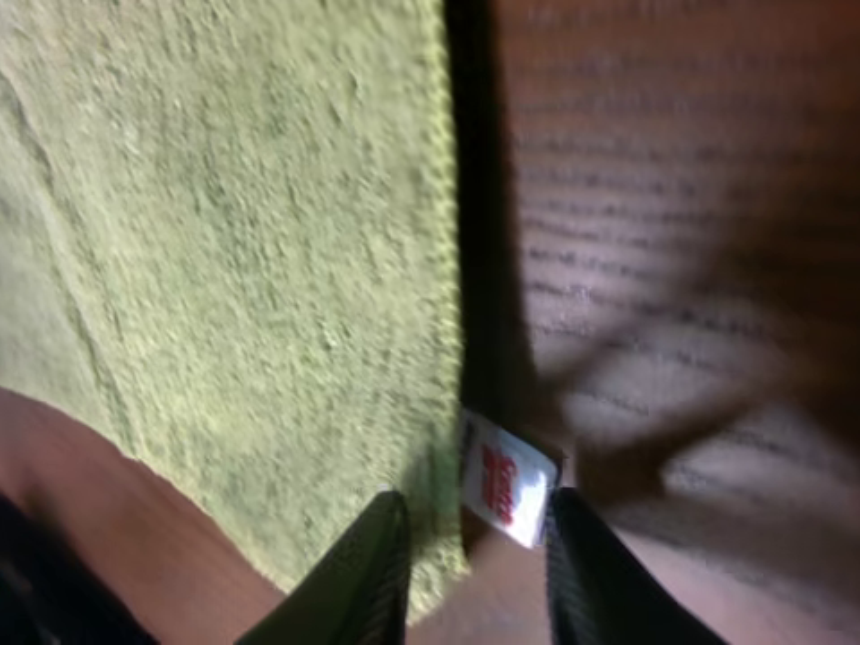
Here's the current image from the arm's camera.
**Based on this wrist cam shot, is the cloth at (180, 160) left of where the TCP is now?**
yep

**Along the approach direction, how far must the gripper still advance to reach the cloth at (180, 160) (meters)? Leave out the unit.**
0.048

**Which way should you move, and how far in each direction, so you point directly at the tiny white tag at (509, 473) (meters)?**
right 0.007; up 0.004

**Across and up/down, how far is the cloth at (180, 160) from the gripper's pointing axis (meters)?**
left 0.059; up 0.052

